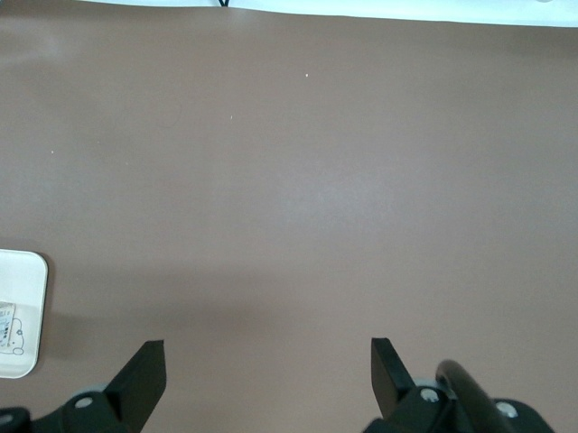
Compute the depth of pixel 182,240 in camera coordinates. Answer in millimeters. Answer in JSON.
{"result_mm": 621}

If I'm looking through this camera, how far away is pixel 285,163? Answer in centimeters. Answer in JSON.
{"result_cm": 62.5}

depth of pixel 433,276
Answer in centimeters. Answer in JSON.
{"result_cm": 62.5}

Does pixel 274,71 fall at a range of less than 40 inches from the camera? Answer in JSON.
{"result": true}

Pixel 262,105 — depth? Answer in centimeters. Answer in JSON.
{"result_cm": 62.6}

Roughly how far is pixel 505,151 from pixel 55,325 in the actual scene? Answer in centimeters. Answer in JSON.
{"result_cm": 86.6}

